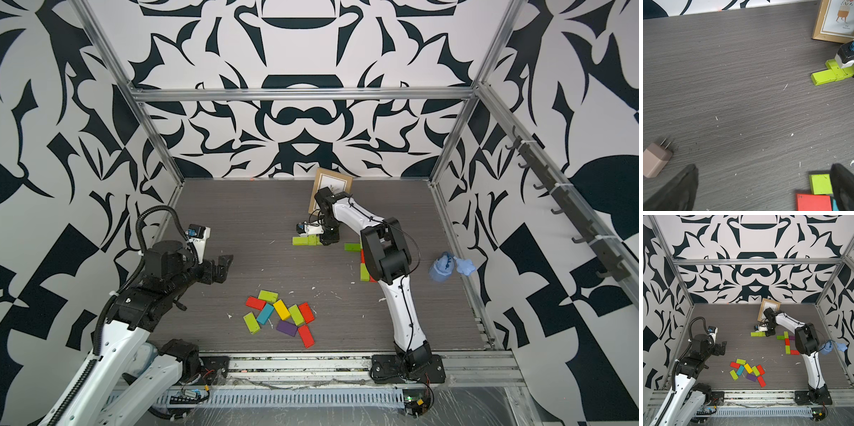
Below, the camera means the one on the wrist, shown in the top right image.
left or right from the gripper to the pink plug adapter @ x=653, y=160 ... left
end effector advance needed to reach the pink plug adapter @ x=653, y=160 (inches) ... 4.4
